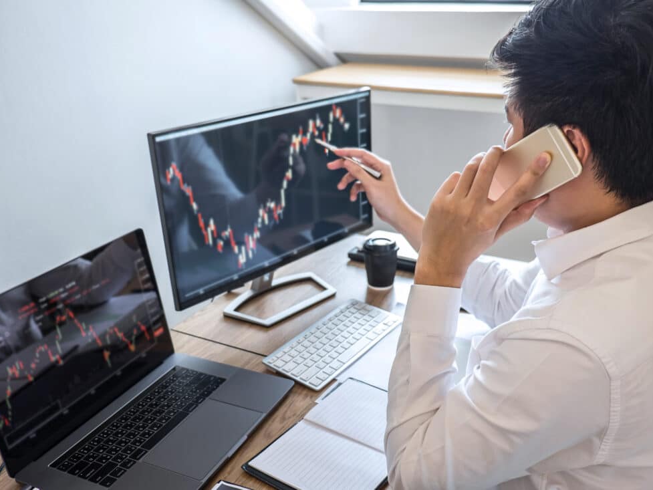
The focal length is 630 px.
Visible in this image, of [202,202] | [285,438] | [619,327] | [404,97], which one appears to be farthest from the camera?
[404,97]

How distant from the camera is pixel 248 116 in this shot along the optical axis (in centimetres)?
120

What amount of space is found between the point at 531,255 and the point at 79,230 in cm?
135

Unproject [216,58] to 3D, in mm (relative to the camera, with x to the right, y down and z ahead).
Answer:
(-297, -505, 1692)

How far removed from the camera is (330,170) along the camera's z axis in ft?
4.59

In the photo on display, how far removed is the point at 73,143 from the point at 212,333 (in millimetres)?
516

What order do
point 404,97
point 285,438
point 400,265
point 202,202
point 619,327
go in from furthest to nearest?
1. point 404,97
2. point 400,265
3. point 202,202
4. point 285,438
5. point 619,327

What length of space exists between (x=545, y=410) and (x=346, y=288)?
76cm

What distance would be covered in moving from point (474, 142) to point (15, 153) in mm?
1329

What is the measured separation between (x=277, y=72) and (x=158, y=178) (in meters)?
0.97

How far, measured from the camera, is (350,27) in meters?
2.02

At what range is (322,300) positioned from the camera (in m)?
1.39

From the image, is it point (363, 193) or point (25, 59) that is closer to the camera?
point (25, 59)

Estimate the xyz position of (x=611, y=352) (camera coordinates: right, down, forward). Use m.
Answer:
(0.31, 0.12, 0.69)

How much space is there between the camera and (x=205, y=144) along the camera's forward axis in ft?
3.73

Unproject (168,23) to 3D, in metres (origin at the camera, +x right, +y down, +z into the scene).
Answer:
(-0.39, -0.54, 1.52)

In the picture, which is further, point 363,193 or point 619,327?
point 363,193

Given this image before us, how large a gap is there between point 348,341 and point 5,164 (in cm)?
75

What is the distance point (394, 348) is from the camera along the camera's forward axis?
1.20m

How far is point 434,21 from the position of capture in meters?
1.87

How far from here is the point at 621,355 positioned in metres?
0.69

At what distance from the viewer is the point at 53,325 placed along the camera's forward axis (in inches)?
37.0

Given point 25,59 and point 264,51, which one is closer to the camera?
point 25,59
